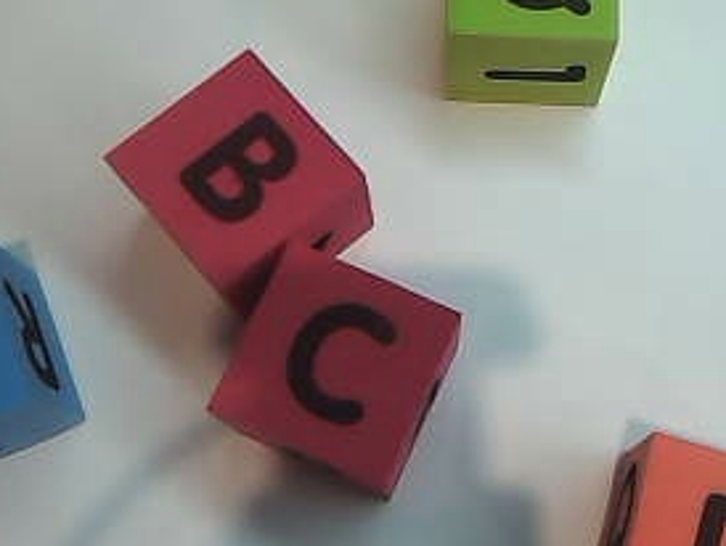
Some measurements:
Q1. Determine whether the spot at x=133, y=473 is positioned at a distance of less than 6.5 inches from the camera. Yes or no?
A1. No

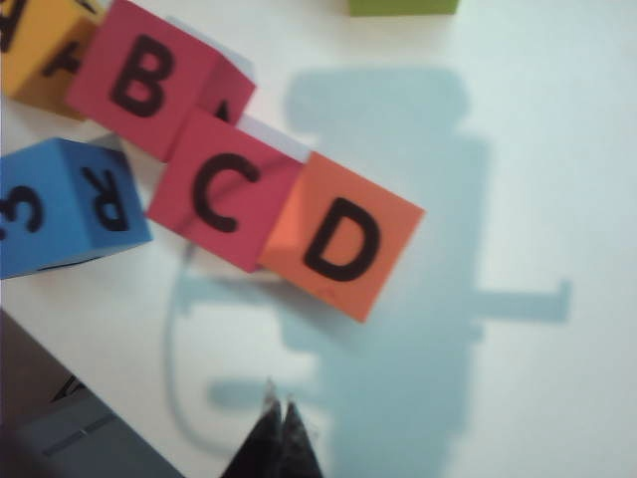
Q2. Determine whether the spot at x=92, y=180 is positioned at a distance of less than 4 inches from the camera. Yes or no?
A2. No

